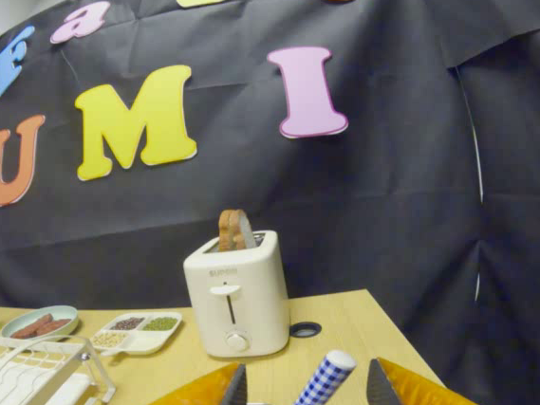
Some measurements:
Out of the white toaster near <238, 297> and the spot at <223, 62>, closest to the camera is the white toaster near <238, 297>.
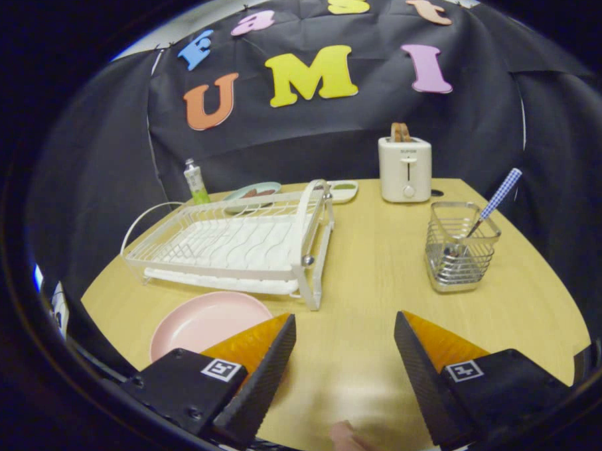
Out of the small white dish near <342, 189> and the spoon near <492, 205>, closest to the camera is the spoon.
